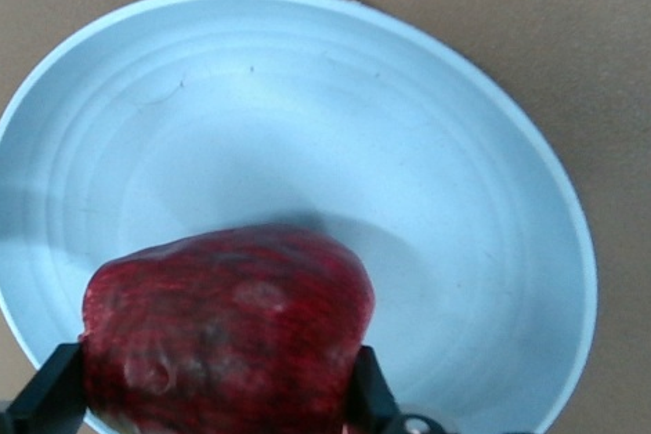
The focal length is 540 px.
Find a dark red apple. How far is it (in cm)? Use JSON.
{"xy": [223, 335], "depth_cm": 12.5}
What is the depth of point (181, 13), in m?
0.15
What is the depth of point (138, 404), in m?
0.13
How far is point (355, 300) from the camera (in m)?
0.14
